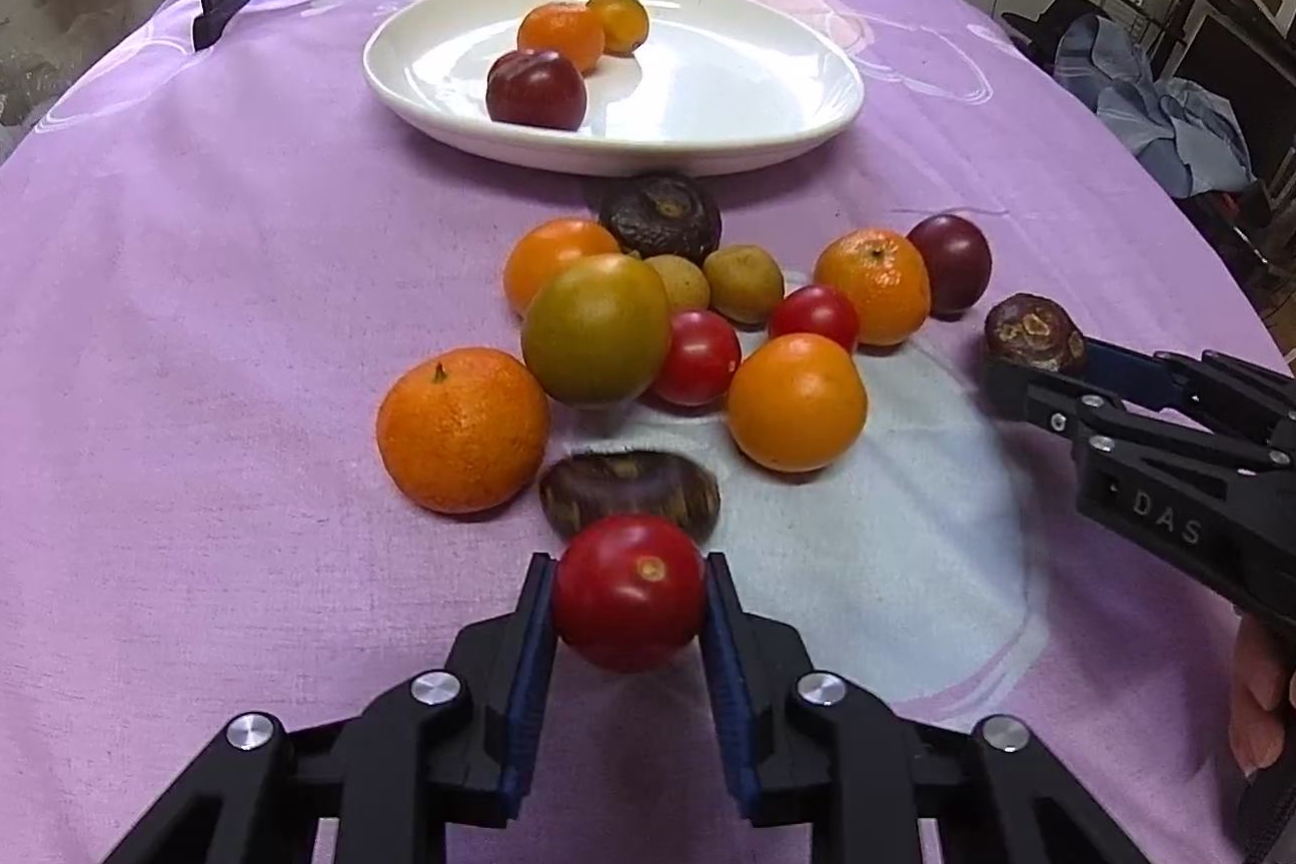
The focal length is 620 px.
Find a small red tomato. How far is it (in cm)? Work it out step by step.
Position in the image: (631, 578)
Endpoints: (552, 594), (705, 594)
Span in the image = 705 - 552 = 153 px
True span: about 2.7 cm
Distance from the camera = focal length * true span / span in the image = 620 * 2.7 / 153 = 10.9 cm
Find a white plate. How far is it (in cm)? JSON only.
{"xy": [732, 85], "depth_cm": 29.7}
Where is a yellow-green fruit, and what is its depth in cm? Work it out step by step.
Position in the image: (597, 324)
Endpoints: (595, 255), (595, 405)
Span in the image = 405 - 255 = 150 px
True span: about 3.7 cm
Distance from the camera = focal length * true span / span in the image = 620 * 3.7 / 150 = 15.3 cm
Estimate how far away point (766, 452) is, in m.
0.160
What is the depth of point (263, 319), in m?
0.184
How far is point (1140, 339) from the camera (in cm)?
23.5
